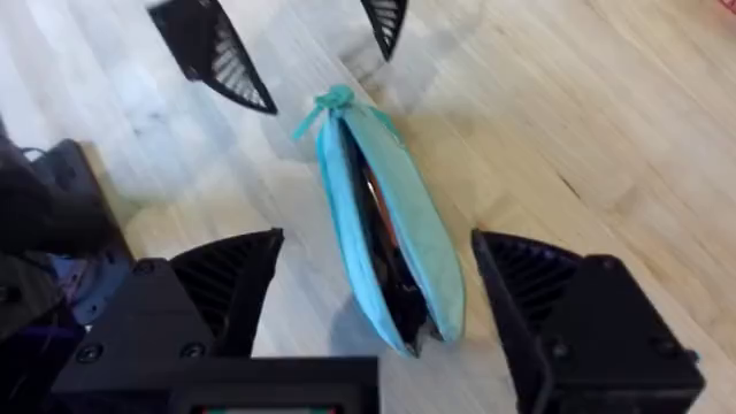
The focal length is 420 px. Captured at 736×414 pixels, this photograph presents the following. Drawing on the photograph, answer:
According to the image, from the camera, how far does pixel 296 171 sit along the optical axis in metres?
0.421

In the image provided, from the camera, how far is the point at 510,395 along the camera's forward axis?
1.117 feet

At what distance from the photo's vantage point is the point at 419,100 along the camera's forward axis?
0.421m

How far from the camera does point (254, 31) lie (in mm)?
476

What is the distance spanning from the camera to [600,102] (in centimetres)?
39.0

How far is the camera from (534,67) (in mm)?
411

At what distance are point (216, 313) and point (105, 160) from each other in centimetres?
42.2

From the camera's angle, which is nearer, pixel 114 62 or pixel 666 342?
pixel 666 342

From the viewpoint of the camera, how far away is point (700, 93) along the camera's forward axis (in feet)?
1.241

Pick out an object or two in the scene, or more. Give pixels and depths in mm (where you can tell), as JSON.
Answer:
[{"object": "dark slit", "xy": [370, 213]}, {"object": "bag", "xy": [407, 217], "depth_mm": 306}]

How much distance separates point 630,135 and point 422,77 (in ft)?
0.653

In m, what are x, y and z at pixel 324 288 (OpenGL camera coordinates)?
(-0.044, -0.080, -0.385)

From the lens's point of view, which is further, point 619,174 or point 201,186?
point 201,186

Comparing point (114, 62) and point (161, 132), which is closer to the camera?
point (161, 132)

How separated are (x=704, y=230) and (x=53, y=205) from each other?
0.558m

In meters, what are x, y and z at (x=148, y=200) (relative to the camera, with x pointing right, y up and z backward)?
(-0.233, 0.000, -0.439)

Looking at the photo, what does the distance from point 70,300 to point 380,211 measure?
31.9cm

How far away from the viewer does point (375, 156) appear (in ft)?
1.005
